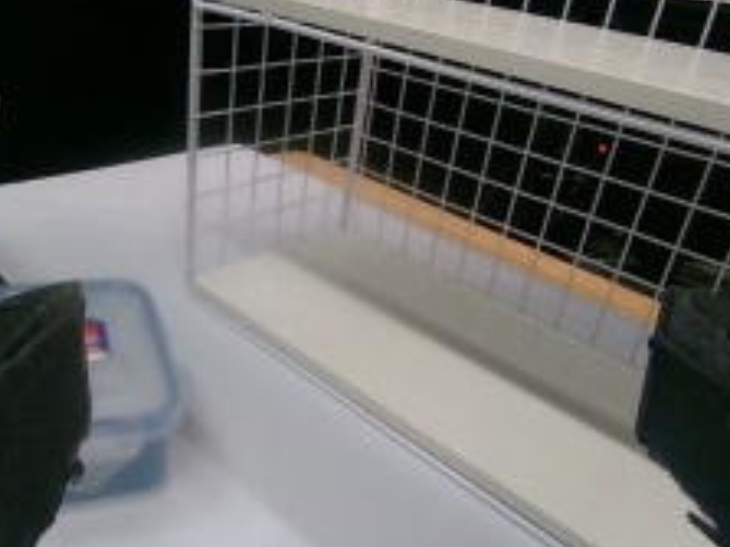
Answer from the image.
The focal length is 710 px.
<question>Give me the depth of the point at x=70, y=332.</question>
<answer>roughly 8.3 cm</answer>
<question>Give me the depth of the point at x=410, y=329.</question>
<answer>roughly 44.9 cm</answer>
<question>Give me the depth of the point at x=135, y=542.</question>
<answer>roughly 28.7 cm</answer>
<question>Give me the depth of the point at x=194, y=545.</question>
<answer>roughly 29.1 cm</answer>
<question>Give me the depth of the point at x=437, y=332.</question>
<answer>roughly 45.1 cm</answer>
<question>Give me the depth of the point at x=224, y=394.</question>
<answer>roughly 38.6 cm</answer>
